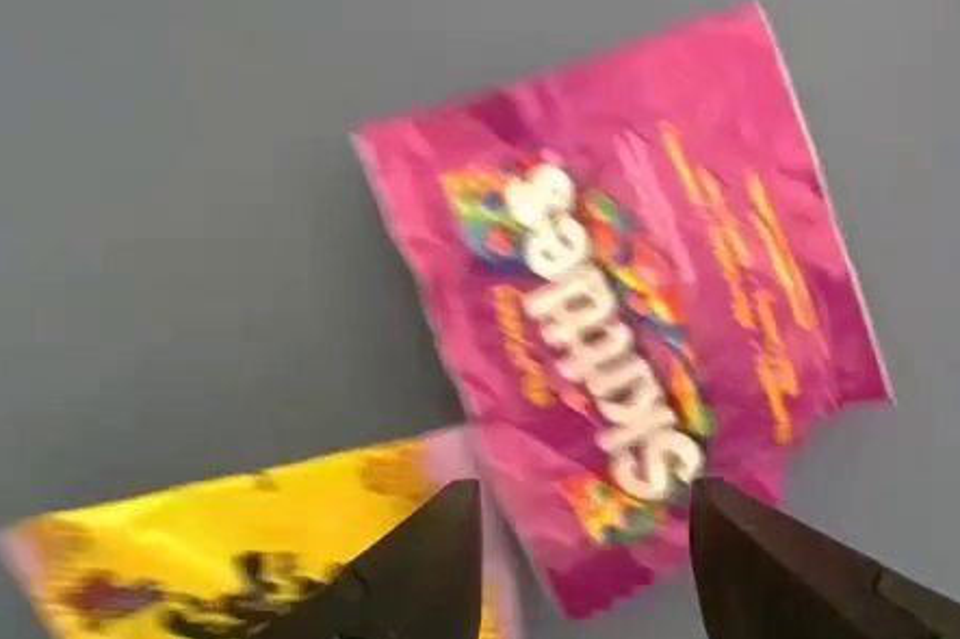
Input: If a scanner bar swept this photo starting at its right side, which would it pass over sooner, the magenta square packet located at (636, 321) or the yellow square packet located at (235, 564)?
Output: The magenta square packet.
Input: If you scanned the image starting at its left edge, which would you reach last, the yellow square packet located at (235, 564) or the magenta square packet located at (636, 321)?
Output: The magenta square packet.
